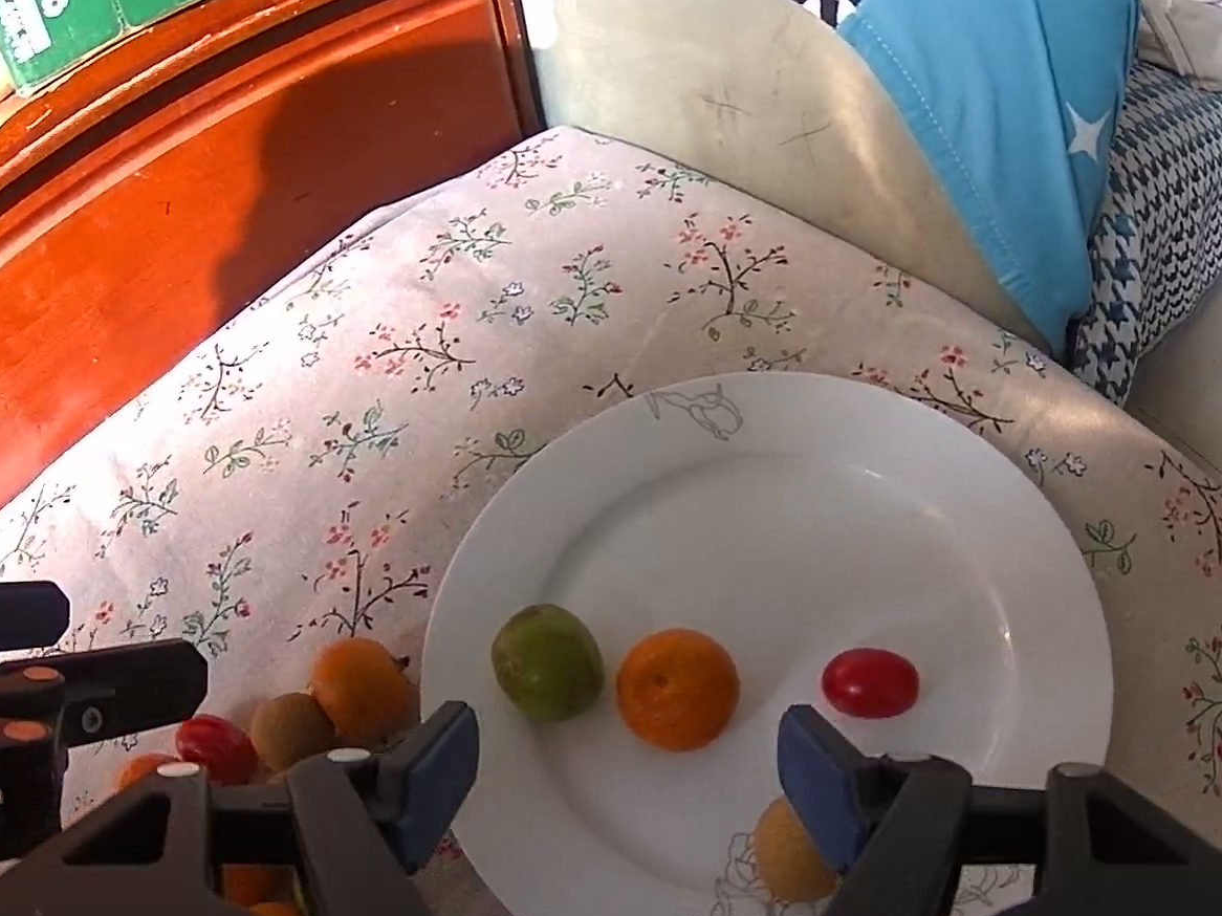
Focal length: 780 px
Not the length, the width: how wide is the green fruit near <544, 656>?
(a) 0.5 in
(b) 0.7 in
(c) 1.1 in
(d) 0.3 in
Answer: c
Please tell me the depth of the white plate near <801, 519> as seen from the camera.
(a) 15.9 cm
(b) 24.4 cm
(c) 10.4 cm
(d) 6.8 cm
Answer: b
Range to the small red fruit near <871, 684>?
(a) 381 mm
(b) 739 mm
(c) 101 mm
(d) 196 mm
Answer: d
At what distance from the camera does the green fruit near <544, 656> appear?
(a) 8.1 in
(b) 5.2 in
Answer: a
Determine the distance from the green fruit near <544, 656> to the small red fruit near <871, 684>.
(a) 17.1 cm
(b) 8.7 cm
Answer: b
